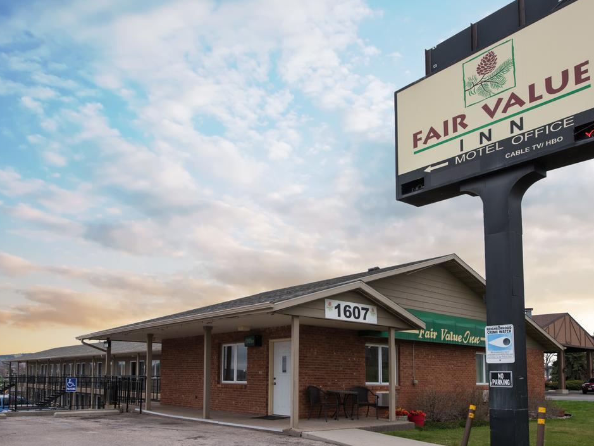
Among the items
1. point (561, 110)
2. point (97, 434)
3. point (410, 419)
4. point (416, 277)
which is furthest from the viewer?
point (416, 277)

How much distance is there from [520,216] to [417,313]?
9.26 m

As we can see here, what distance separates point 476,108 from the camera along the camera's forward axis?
41.7 ft

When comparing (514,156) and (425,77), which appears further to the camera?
(425,77)

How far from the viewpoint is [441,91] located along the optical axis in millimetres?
13602

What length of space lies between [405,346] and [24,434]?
38.4 feet

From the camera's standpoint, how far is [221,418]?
17.3 meters

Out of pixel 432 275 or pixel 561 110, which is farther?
pixel 432 275

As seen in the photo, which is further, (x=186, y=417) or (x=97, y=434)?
(x=186, y=417)

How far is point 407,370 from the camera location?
2019cm

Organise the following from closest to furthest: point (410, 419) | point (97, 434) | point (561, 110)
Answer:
point (561, 110), point (97, 434), point (410, 419)

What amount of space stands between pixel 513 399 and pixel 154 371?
27.7 m

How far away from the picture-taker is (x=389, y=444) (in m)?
12.6

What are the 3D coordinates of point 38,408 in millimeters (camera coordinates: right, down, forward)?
(-8573, 6153, 20656)

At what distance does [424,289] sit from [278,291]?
203 inches

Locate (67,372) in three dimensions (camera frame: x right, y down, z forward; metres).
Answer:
(-16.76, 10.92, 45.48)

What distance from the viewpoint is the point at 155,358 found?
33976 millimetres

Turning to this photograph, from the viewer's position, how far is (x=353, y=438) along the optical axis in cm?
1319

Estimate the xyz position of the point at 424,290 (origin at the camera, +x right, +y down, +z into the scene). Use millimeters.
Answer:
(4343, 2291, 21194)

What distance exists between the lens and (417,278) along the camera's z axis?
20874mm

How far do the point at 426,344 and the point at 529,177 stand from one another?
1068 cm

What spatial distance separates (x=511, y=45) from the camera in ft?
40.5

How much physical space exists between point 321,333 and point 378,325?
69.7 inches
